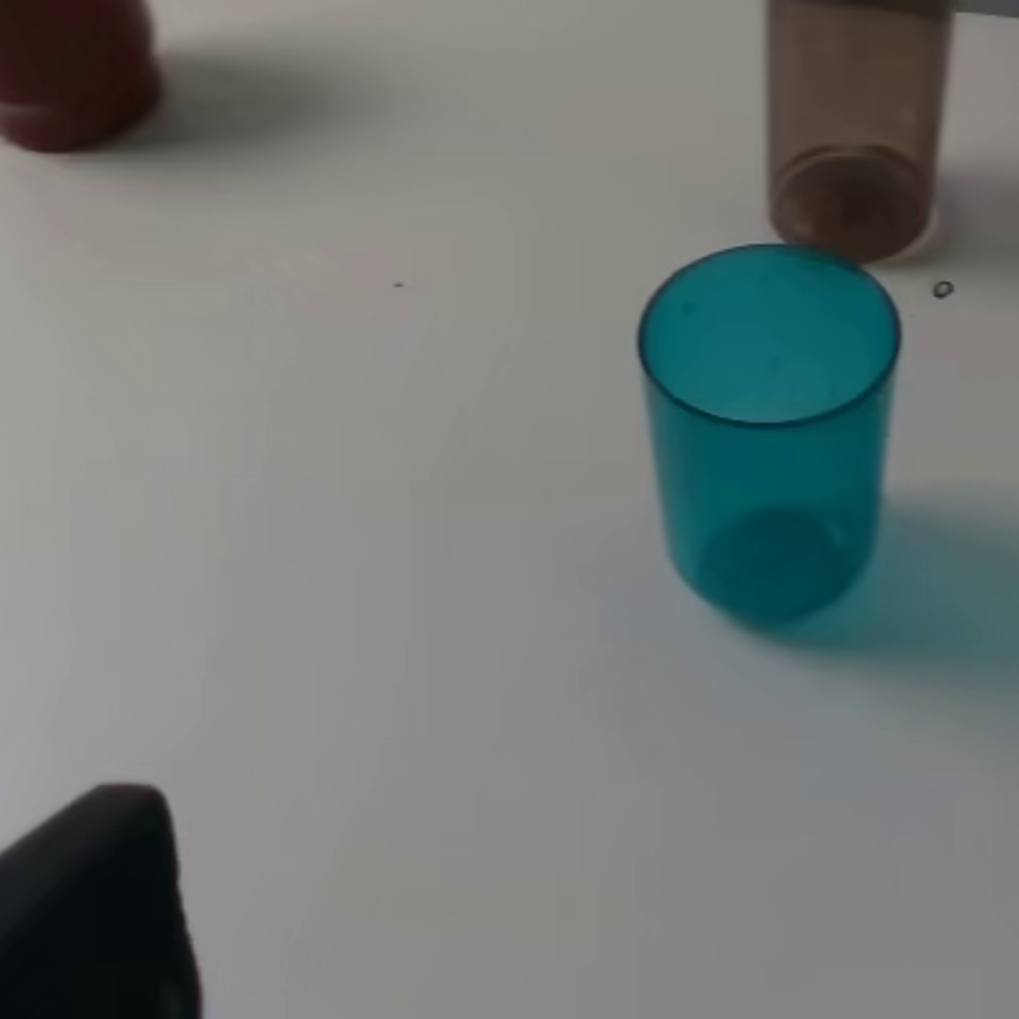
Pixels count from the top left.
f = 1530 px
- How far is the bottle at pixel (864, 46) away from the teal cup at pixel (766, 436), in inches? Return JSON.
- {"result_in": 7.3}
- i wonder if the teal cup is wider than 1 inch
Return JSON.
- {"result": true}
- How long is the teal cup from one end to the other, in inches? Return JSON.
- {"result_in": 4.4}
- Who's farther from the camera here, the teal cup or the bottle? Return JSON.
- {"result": "bottle"}
